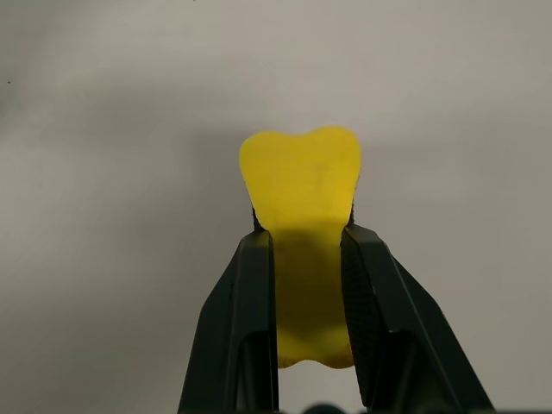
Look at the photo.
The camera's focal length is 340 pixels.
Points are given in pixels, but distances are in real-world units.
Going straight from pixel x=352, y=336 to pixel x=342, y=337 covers 1.1 cm.
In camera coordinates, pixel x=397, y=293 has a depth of 6.6 cm.
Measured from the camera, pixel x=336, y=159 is 9.9 cm away.
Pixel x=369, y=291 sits 6.9 cm from the camera.
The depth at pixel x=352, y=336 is 8.0 cm.
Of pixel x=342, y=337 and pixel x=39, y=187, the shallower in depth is pixel x=342, y=337.
